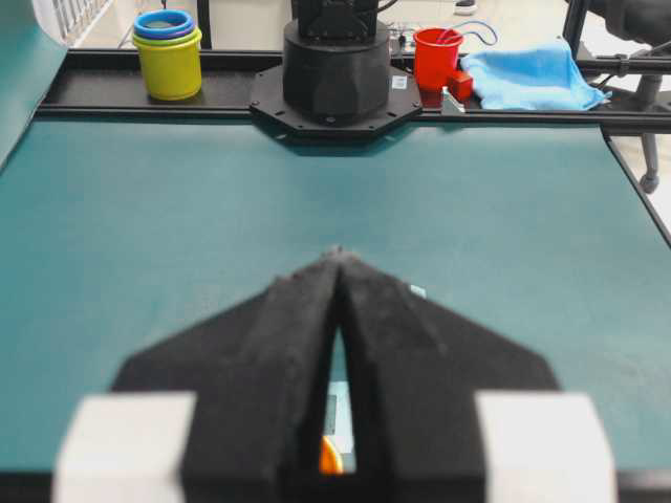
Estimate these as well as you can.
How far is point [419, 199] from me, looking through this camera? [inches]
26.6 in
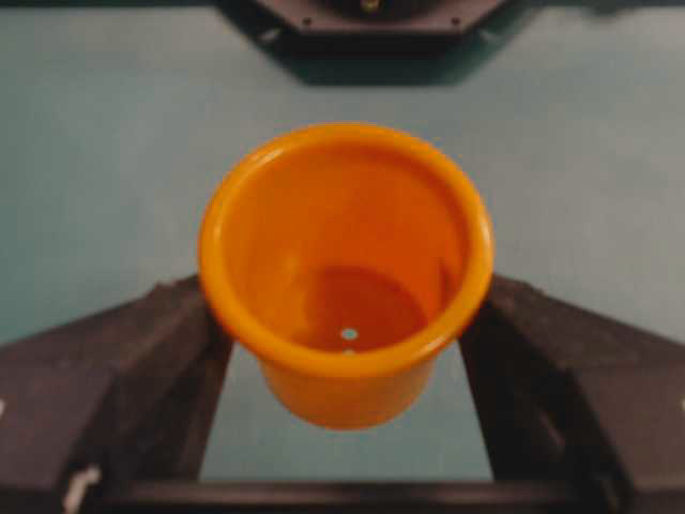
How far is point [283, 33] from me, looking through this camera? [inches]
12.6 in
